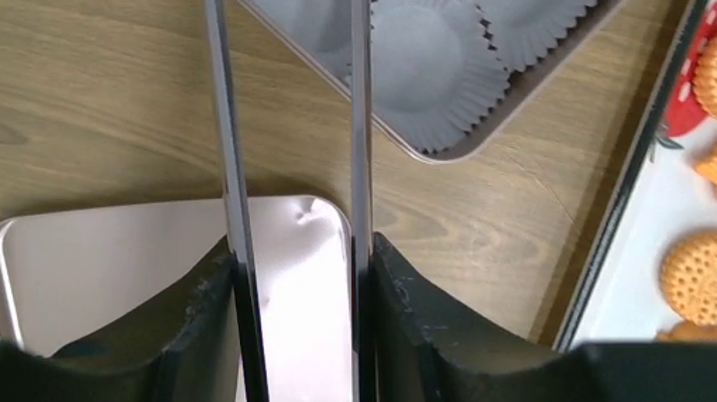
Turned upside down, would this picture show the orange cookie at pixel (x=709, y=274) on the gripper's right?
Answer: no
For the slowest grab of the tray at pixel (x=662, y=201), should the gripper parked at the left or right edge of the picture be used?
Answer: left
